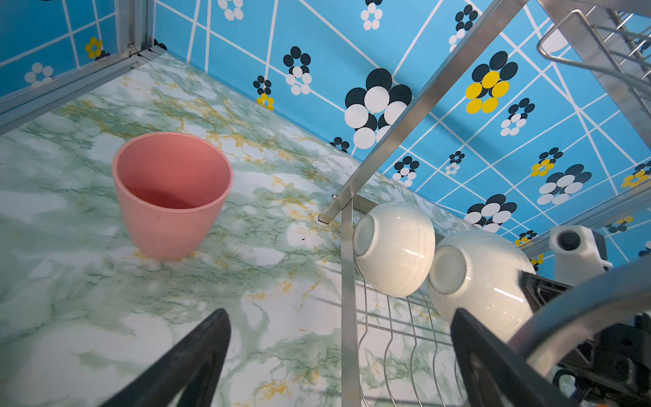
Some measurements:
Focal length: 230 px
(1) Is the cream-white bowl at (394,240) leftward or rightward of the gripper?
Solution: Confirmed: right.
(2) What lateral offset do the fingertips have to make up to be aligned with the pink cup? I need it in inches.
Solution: Roughly 6.3 in to the left for the pink cup.
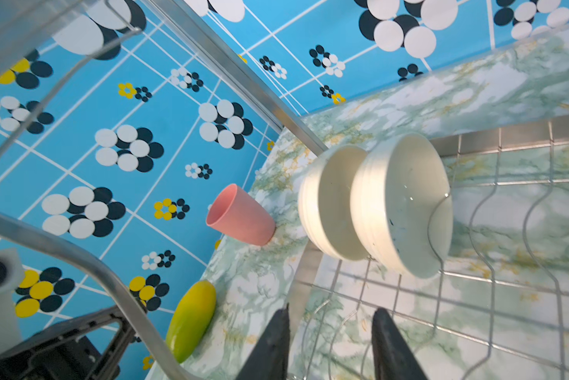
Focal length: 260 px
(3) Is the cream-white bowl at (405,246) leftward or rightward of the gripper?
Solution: Confirmed: right.
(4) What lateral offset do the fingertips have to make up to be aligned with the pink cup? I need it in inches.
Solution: Roughly 5.8 in to the left for the pink cup.
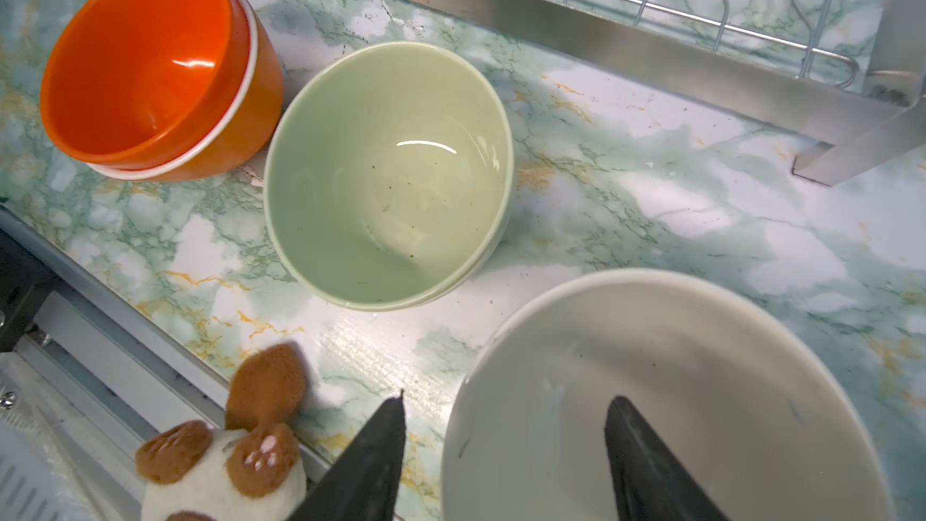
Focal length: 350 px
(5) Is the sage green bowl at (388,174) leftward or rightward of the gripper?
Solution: Confirmed: left.
